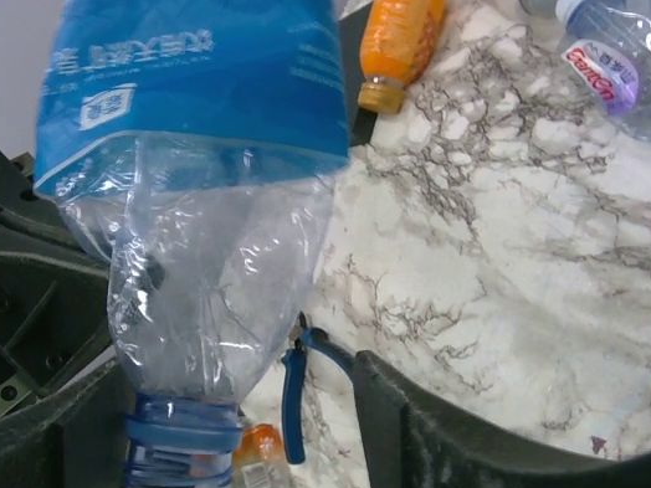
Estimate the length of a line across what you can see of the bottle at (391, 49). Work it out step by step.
Actual span ≈ 6.4 cm
Edges: (362, 41), (429, 60)
Span in pixels = √((429 − 362)² + (60 − 41)²) = 70 px
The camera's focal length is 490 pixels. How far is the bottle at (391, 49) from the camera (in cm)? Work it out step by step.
Depth = focal length × actual span ÷ span in pixels = 490 × 6.4 ÷ 70 = 44.8 cm
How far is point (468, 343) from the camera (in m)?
0.344
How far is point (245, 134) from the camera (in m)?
0.117
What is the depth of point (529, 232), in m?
0.327
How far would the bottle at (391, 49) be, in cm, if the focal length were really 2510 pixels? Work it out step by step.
Depth = focal length × actual span ÷ span in pixels = 2510 × 6.4 ÷ 70 = 229.5 cm
